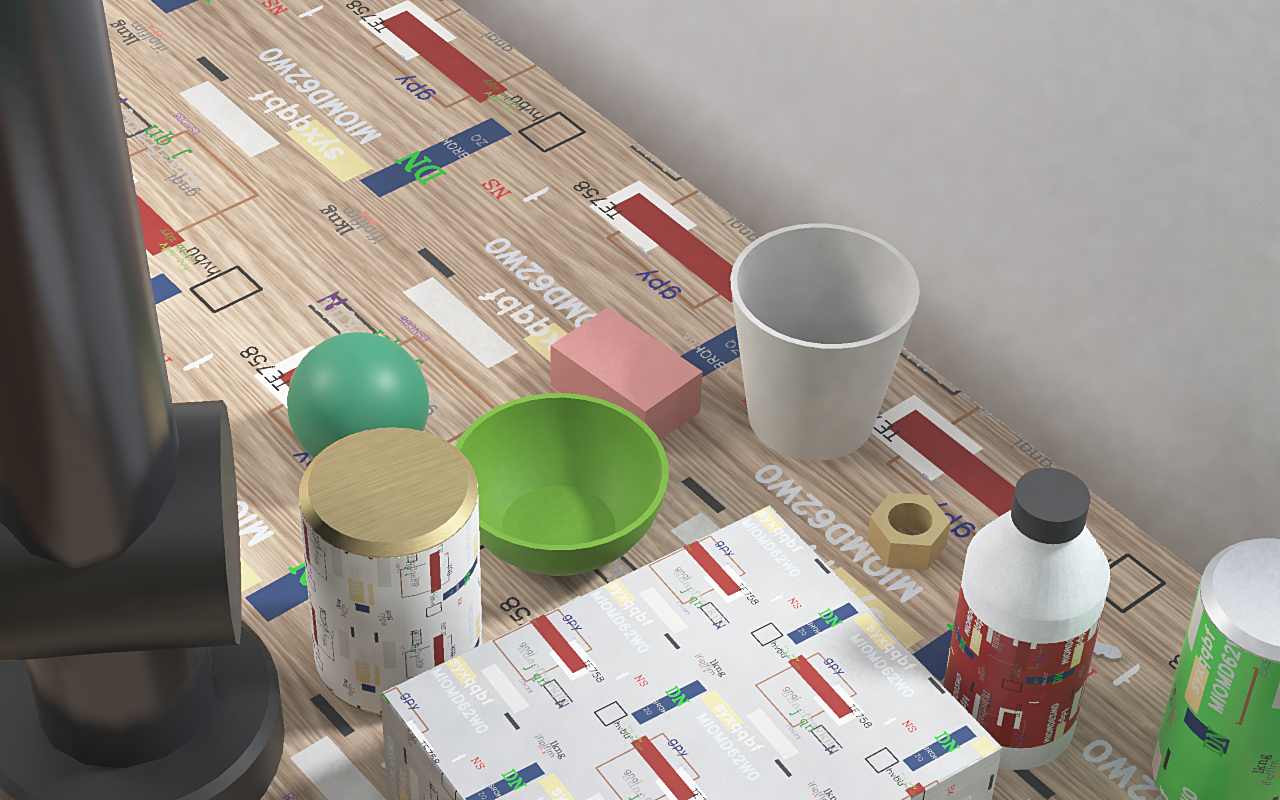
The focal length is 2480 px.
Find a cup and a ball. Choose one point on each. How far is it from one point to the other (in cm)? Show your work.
Cup: pixel (820, 307), depth ≈ 121.5 cm
Ball: pixel (355, 390), depth ≈ 113.7 cm
Offset across the image ≈ 22.2 cm
Depth offset = 121.5 − 113.7 = 7.8 cm
Straight-line distance = √(offset across the image² + depth offset²) = √(22.2² + 7.8²) = 23.5 cm
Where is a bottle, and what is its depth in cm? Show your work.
Pixel: (1029, 619)
Edge pixels: (957, 604), (1097, 632)
Span in pixels = √((1097 − 957)² + (632 − 604)²) = 143 px
Actual span ≈ 5.8 cm
Distance from the camera = focal length × actual span ÷ span in pixels = 2480 × 5.8 ÷ 143 = 100.6 cm
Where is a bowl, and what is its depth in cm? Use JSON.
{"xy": [564, 481], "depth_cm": 117.4}
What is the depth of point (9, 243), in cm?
77.7
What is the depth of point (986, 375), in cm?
141.8
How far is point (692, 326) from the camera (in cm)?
126.4
